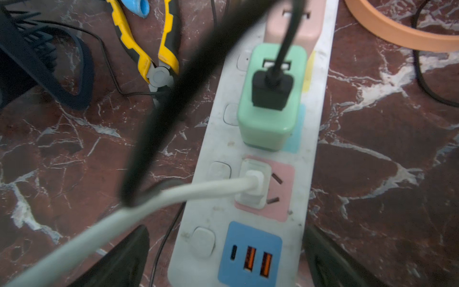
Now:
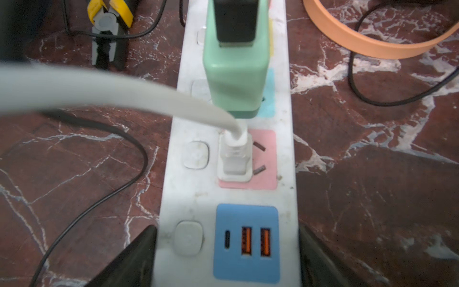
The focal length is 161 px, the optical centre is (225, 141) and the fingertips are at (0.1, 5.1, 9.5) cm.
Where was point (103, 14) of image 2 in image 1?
[154, 69]
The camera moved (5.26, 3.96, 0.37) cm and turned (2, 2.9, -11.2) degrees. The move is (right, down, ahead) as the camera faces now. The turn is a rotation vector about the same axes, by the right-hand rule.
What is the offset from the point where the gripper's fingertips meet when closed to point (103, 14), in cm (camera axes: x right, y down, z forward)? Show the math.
Same point in image 1: (154, 69)
Lens distortion: small
Corrected for the turn = (154, 69) rotated by (-2, -2.9, 11.2) degrees = (160, 61)
Parallax in x = 160 - 103 = 57 px
Pixels from centre = 160 - 225 = -65 px
Depth = (focal length · move right - pixels from centre · move ahead) / parallax = (161 · 5.26 - (-65) · 0.37) / 57 = (846.86 - (-24.05)) / 57 = 870.91 / 57 = 15.3 cm
Right of the camera ≈ -11.6 cm
Down from the camera ≈ -11.3 cm
From the fingertips = (right, down, depth) - fingertips = (-11.6, -11.3, 15.3) - (0.1, 5.1, 9.5) = (-11.7, -16.4, 5.8) cm
Would closing now pinch that exact spot? no
